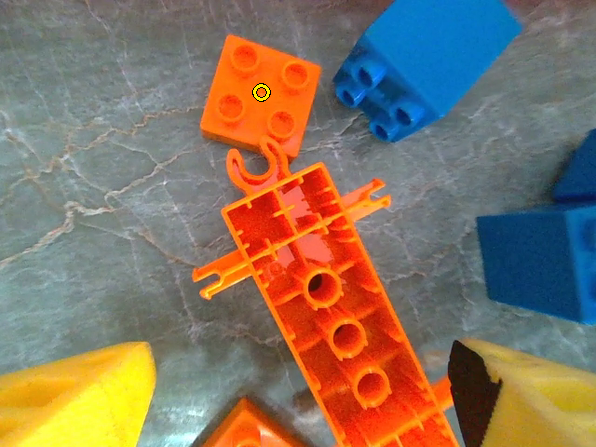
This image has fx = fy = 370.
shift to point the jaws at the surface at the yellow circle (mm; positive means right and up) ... (-12, 59)
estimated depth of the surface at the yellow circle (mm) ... 114
